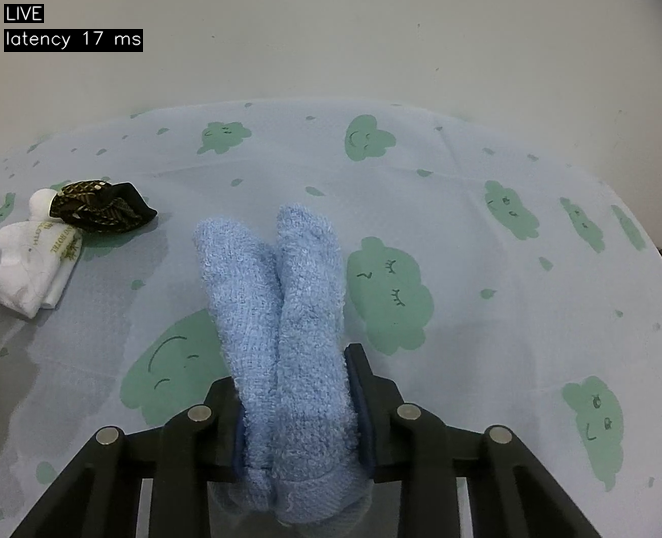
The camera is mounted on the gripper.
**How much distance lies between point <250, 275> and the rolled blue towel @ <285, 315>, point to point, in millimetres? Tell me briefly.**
Straight line: 23 millimeters.

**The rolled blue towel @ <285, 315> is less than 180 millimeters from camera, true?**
yes

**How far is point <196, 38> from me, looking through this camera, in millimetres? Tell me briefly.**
Looks like 233 millimeters.

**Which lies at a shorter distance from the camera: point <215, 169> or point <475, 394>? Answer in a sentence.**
Point <475, 394> is nearer.

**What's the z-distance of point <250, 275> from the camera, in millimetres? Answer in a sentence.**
It's about 102 millimeters away.

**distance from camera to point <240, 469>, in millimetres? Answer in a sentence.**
I'd estimate 63 millimeters.

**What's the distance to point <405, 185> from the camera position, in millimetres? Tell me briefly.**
206 millimeters.

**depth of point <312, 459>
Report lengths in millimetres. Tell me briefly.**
Approximately 67 millimeters.

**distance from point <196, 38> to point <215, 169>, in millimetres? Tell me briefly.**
About 172 millimeters, straight-line.

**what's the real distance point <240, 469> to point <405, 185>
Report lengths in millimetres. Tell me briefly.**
Looks like 193 millimeters.

